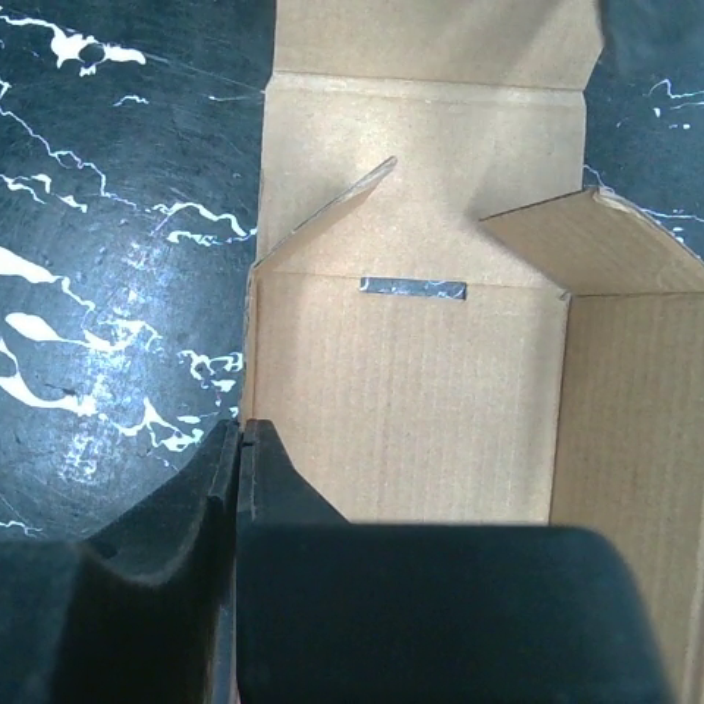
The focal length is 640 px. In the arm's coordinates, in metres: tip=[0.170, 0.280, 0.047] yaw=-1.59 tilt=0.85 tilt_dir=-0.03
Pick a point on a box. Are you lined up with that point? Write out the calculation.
Box: at (563, 392)
Where the gripper would land, going straight down: (243, 417)
Gap right in the picture ≈ 0.091 m
Gap up in the picture ≈ 0.007 m
Picture right, in the arm's axes = (cos(yaw), sin(yaw)) = (cos(-1.59), sin(-1.59)) = (-0.019, -1.000)
Picture up, in the arm's axes = (-sin(yaw), cos(yaw)) = (1.000, -0.019)
Move = gap right × picture right + gap up × picture up = 0.091 × (-0.019, -1.000) + 0.007 × (1.000, -0.019) = (0.005, -0.091) m
New position = tip + move = (0.170, 0.280) + (0.005, -0.091) = (0.175, 0.189) m
Distance to move = √(0.005² + (-0.091)²) = 0.091 m
Lined up (within 0.02 m)? 0.091 ≥ 0.02, so no
